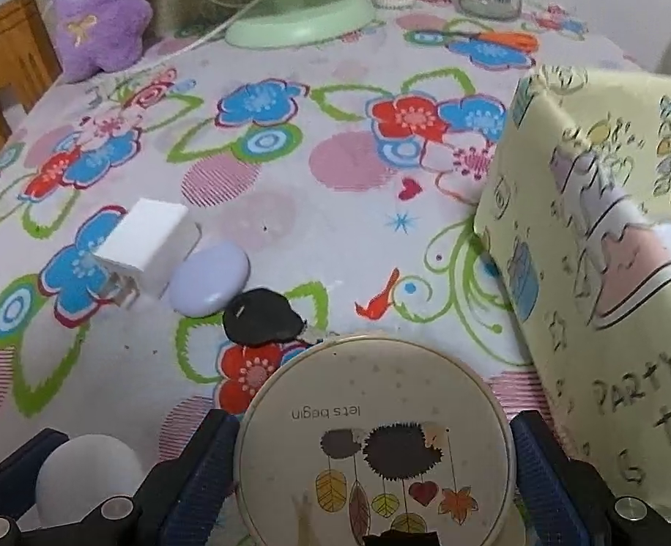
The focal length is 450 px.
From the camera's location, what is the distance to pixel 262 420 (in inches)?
4.49

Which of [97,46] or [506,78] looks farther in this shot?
[97,46]

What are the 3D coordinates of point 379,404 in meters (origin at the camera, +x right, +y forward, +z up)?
(0.011, 0.113, -0.034)

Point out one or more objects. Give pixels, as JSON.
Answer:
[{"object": "round cream compact mirror", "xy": [373, 476]}]

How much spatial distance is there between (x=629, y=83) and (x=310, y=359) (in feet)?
0.52

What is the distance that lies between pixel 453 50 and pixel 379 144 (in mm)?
180

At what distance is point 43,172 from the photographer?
1.093 feet

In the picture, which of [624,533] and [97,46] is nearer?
[624,533]

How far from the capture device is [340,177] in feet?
0.87

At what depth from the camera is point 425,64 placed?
0.36m

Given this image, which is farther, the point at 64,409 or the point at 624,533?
the point at 64,409

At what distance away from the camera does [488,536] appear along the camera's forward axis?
9.0cm

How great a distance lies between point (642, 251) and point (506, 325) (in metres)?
0.10

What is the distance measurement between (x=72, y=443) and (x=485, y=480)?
126mm

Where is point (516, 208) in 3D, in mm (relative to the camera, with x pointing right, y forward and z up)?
(68, 161, 25)

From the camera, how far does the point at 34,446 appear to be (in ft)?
0.39

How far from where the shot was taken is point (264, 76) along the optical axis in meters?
0.38

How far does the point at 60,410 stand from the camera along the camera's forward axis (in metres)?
0.18
